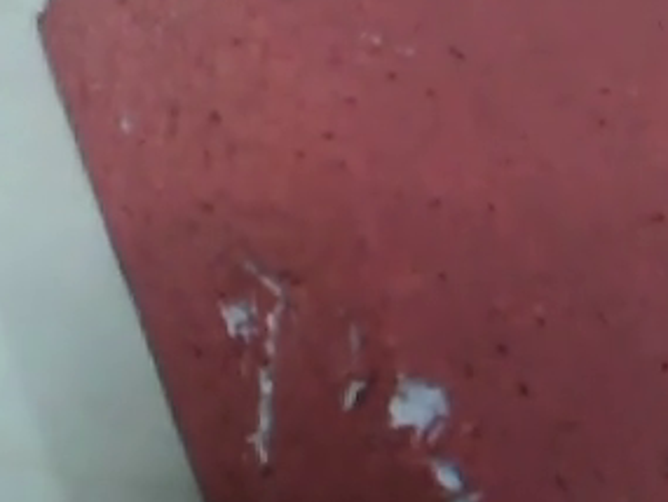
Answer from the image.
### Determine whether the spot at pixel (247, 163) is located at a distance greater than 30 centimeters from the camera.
no

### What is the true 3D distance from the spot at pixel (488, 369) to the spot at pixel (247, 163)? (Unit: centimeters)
3.6

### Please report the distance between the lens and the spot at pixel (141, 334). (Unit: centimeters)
15.6

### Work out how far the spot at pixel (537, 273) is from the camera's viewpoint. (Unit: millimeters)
115

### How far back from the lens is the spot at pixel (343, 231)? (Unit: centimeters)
11.5

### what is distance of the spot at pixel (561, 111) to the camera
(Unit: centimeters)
12.4

